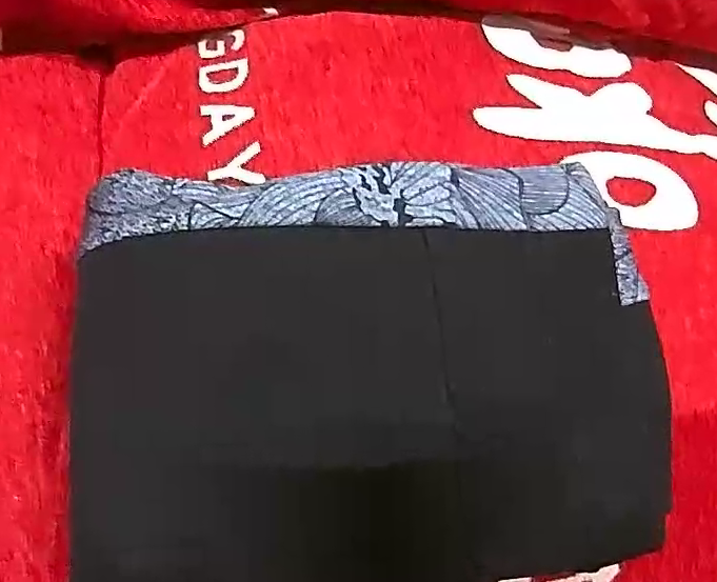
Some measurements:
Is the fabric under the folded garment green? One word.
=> No
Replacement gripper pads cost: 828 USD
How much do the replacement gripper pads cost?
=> The replacement gripper pads cost 828 USD.
Depth to the point at x=54, y=440, please. Use m. Return JSON.
=> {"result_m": 0.288}
What's the camera's distance to the pants located at x=364, y=398, in m? Return JSON.
=> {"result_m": 0.244}
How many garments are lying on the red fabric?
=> There is one garment on the red fabric.
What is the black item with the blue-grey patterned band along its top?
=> It looks like a pair of black pants or shorts, laid out or folded.
